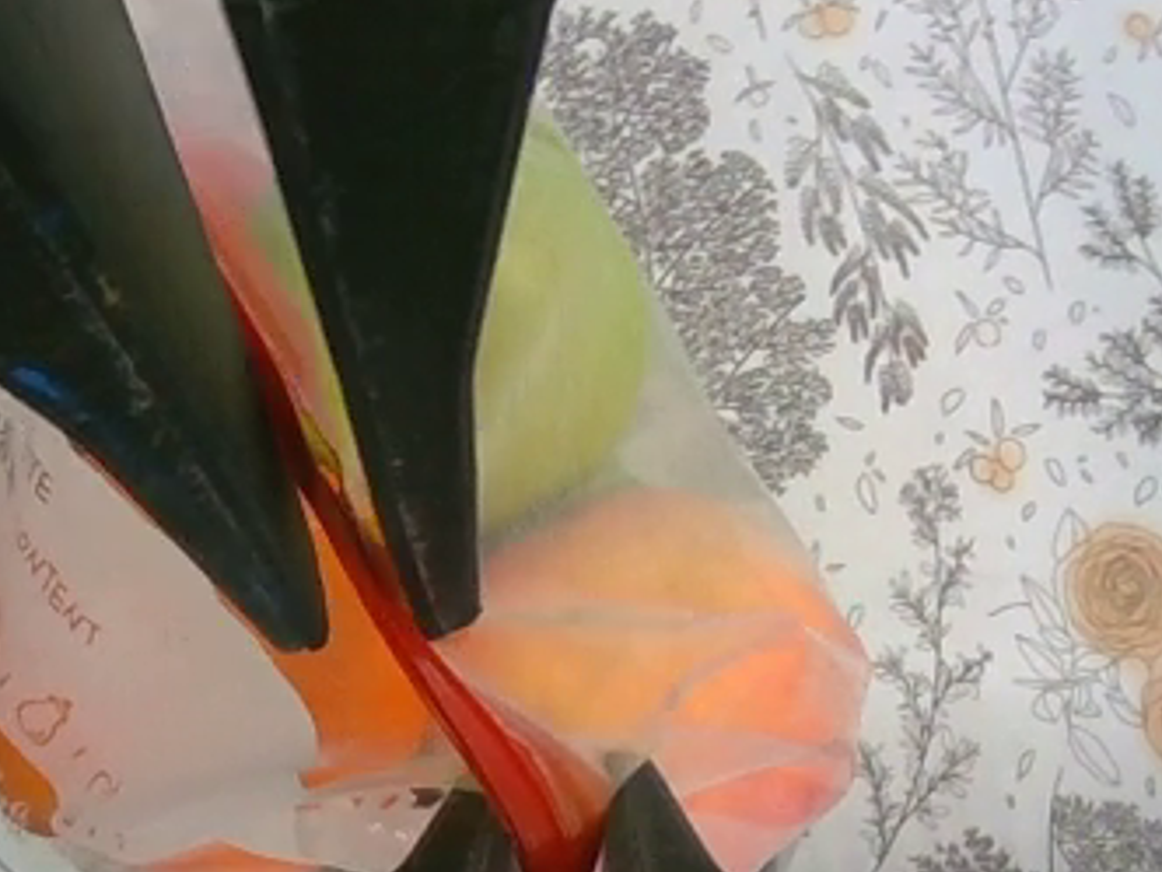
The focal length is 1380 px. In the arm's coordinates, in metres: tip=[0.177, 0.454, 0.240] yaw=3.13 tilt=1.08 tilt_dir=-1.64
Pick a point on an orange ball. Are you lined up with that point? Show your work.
Orange ball: pixel (670, 653)
Going straight down, the gripper lands at: (480, 857)
Offset right in the image ≈ 0.016 m
Offset up in the image ≈ 0.020 m
Image right, in the arm's axes = (cos(yaw), sin(yaw)) = (cos(3.13), sin(3.13)) = (-1.000, 0.012)
Image up, in the arm's axes = (-sin(yaw), cos(yaw)) = (-0.012, -1.000)
Move = offset right × image right + offset up × image up = 0.016 × (-1.000, 0.012) + 0.020 × (-0.012, -1.000) = (-0.016, -0.020) m
Target = tip + move = (0.177, 0.454) + (-0.016, -0.020) = (0.161, 0.434) m
Length of the move = √((-0.016)² + (-0.020)²) = 0.026 m
Lined up (within 0.02 m)? 0.026 ≥ 0.02, so no
